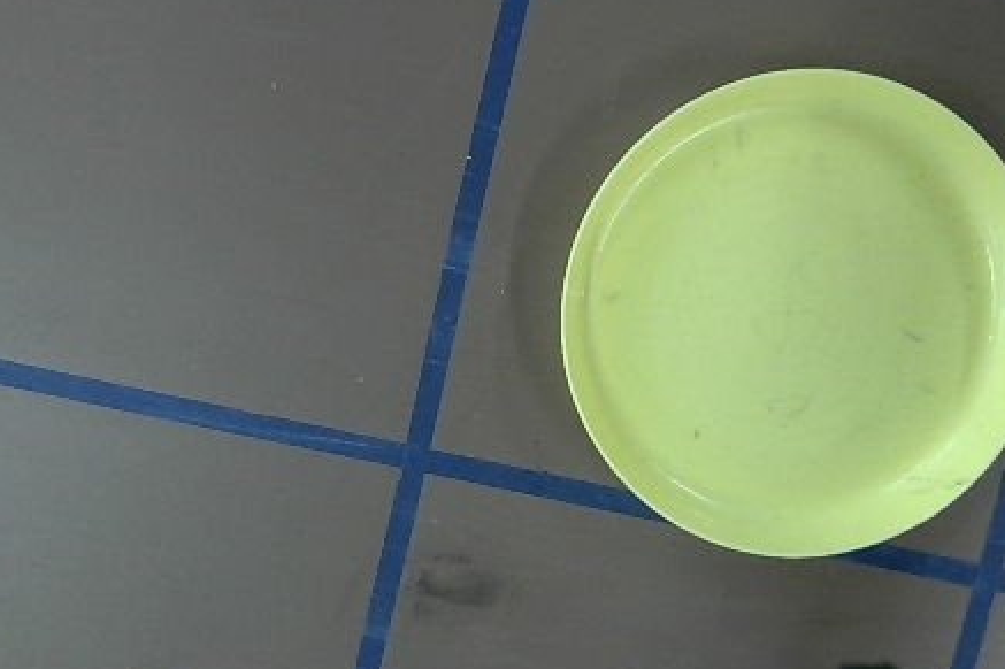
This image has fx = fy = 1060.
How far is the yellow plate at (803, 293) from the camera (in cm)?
40.4
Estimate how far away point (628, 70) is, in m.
0.41
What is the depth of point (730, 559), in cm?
42.6
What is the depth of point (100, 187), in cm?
40.7
